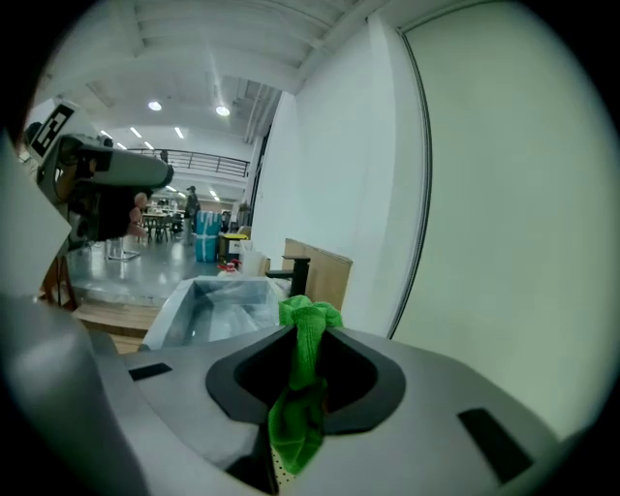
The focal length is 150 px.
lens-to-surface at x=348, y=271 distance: 43.7 centimeters
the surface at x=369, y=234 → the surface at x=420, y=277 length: 25.7 centimeters
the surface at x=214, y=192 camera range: 512.1 centimeters
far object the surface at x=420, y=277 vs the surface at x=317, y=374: the surface at x=420, y=277
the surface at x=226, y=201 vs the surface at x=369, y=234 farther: the surface at x=226, y=201
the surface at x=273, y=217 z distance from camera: 134.1 centimeters
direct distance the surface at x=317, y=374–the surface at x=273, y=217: 136.6 centimeters
